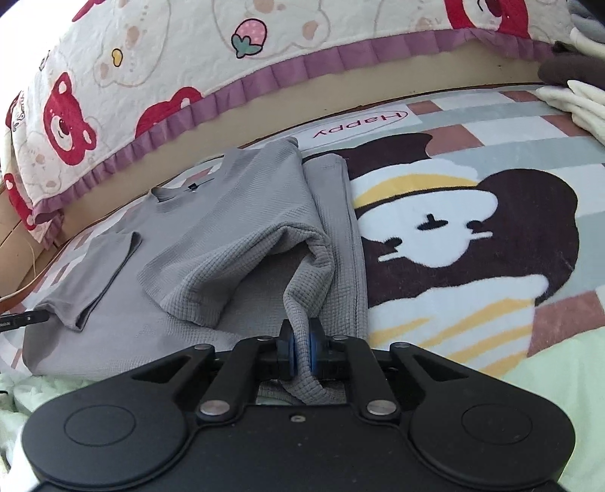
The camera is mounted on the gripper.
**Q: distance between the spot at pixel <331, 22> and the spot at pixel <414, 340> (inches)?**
I get 18.5 in.

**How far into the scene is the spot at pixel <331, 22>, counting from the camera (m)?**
The camera is 0.330 m from the spot at pixel <331, 22>.

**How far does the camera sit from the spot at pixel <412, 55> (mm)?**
Close to 346 mm.

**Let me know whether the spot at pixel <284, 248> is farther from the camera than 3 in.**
Yes.

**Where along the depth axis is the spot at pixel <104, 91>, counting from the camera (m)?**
About 0.421 m from the camera.

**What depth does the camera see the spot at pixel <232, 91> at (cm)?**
I'd say 43.4 cm.

